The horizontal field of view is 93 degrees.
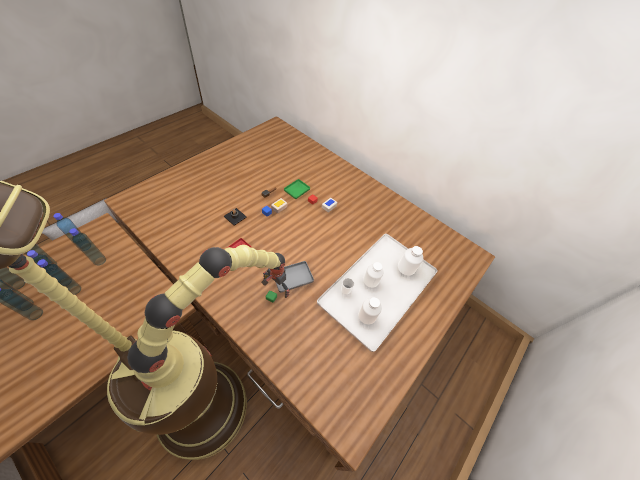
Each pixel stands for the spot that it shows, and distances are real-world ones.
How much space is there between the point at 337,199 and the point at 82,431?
2.227m

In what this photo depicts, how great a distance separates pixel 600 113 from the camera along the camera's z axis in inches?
56.26

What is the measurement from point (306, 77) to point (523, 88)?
62.67 inches

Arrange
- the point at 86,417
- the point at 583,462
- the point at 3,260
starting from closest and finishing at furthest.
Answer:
the point at 3,260 → the point at 583,462 → the point at 86,417

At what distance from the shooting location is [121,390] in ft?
3.946

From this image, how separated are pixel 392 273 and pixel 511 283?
3.446ft

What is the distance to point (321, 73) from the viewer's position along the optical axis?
2384 mm

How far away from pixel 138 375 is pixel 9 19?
315.9 cm

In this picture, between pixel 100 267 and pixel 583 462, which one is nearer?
pixel 583 462

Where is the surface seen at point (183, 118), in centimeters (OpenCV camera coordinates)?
(-173.6, -154.5, 387.7)

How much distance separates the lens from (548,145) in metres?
1.640

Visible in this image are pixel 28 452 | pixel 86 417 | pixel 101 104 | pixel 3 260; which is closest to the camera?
pixel 3 260

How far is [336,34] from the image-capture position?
6.922 feet

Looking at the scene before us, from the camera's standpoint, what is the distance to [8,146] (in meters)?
2.882

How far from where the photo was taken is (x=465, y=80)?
1.732 meters

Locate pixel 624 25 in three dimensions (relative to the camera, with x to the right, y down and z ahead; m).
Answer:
(1.230, -0.867, 1.232)

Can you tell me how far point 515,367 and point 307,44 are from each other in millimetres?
2904

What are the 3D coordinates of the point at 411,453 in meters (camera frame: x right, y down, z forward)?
(0.597, 1.394, 1.991)

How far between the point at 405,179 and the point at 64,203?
3.156 m

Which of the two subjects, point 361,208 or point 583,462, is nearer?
point 583,462

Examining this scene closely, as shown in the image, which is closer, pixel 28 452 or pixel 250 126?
pixel 28 452

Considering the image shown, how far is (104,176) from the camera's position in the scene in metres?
3.162

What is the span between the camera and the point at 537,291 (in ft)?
7.176
